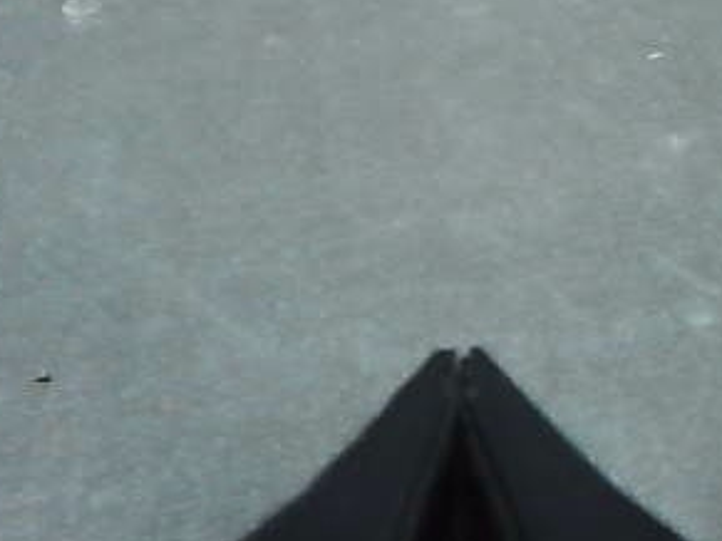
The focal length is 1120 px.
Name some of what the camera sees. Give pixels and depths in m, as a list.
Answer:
- table (269, 112): 0.375 m

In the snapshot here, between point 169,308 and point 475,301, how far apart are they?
0.081m

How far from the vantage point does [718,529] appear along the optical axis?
0.808 ft

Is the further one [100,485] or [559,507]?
[100,485]

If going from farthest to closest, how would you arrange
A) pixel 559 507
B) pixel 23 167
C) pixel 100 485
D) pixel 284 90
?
pixel 284 90 > pixel 23 167 > pixel 100 485 > pixel 559 507

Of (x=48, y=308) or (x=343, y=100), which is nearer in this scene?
(x=48, y=308)

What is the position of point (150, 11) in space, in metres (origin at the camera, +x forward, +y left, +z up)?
(0.430, 0.080, 0.099)

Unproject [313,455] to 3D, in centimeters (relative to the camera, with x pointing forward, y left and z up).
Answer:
(26.9, 1.1, -4.3)

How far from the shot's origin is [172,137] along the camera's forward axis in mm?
367

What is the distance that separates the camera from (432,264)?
31.5cm

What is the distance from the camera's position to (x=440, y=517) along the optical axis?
0.106 m

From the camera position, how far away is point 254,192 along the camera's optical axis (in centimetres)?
34.4

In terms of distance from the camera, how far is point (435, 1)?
0.429 m

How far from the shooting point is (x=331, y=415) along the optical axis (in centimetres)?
27.8

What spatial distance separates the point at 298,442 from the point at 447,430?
0.167m

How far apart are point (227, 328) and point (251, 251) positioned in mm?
31

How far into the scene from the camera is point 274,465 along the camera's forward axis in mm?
268

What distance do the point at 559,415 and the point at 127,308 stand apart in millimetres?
118
